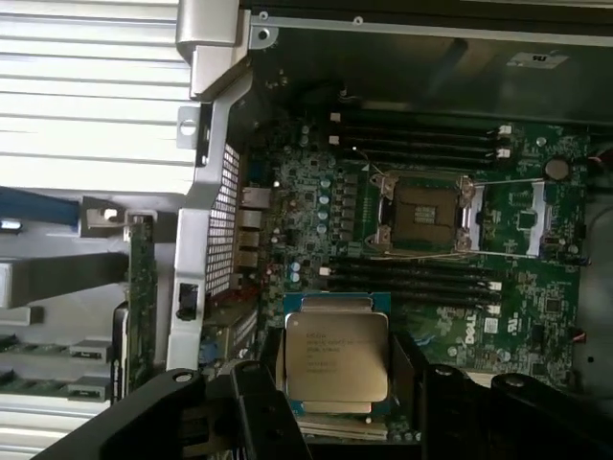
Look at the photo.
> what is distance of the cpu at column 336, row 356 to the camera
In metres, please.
0.139 m.
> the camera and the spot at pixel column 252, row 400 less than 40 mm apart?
No.
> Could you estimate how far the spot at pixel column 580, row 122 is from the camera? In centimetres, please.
32.8 cm.
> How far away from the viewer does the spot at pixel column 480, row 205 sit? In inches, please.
12.8 in.
